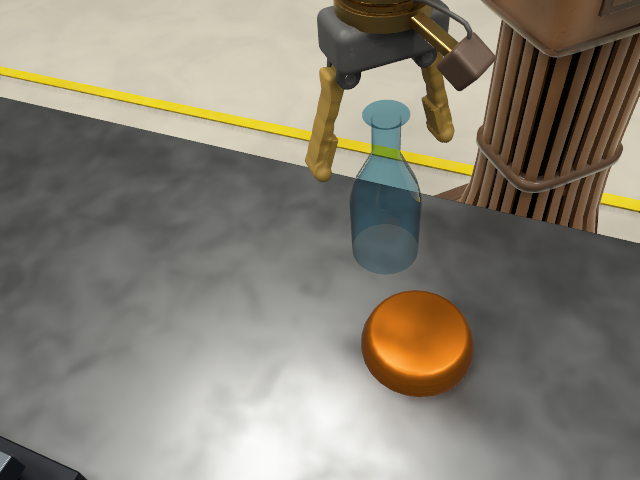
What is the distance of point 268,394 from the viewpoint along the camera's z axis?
58.3 centimetres

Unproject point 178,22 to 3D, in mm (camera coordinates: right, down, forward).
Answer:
(-675, -1038, 2855)

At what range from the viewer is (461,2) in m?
2.774

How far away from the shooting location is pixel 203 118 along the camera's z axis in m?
2.345

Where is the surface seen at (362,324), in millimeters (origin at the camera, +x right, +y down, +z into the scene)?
(45, 89, 627)

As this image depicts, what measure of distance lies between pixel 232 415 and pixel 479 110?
1.930 m

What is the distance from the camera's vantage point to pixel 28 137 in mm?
880

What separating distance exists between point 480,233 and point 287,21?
2344 millimetres

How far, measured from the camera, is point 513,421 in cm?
54.7

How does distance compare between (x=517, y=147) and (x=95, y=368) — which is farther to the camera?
(x=517, y=147)

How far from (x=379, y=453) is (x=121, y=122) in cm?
212.7

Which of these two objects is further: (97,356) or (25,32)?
(25,32)

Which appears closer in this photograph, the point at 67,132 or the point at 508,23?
the point at 67,132

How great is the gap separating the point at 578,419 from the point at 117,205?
23.02 inches

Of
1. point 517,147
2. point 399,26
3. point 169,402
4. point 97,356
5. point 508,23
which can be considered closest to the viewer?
point 399,26

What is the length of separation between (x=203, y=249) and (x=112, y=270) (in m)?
0.108

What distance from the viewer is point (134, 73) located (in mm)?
2598

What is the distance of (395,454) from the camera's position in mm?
536

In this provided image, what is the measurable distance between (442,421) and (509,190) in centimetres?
82.2

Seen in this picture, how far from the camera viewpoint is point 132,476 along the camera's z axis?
541 mm

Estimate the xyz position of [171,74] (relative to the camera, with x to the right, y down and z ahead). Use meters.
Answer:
(-0.638, -0.711, 2.571)

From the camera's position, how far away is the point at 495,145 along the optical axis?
126.0 cm

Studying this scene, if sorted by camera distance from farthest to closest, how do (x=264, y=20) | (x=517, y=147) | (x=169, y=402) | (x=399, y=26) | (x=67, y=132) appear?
(x=264, y=20)
(x=517, y=147)
(x=67, y=132)
(x=169, y=402)
(x=399, y=26)
